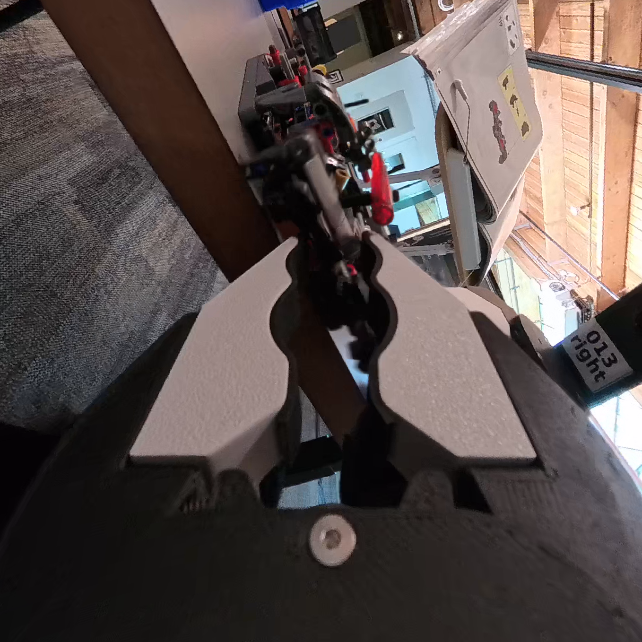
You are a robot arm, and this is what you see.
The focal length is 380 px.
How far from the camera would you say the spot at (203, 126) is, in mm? around 134mm
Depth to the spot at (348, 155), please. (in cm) around 18cm
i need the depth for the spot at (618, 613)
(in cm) around 5cm
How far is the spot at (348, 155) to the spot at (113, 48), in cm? around 10cm
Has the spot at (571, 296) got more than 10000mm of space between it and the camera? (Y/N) N
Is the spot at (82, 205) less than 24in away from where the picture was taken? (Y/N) N
